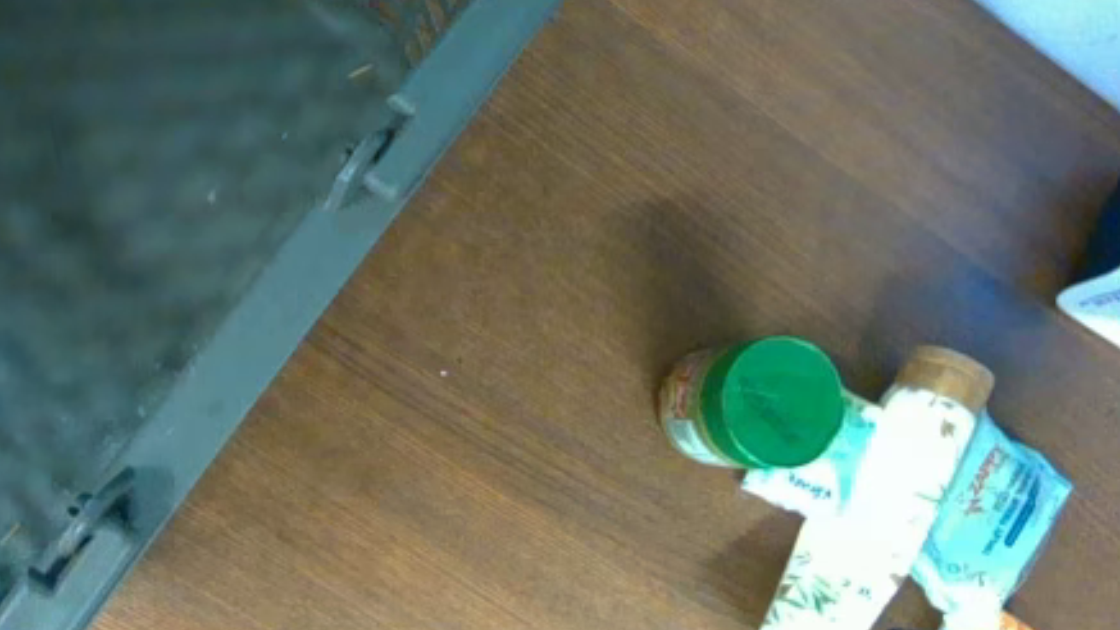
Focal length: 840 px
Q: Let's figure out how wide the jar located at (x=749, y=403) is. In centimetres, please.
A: Just about 6.0 centimetres.
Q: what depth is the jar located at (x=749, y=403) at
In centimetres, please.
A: 40.5 centimetres.
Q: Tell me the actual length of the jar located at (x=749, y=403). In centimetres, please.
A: About 9.5 centimetres, I think.
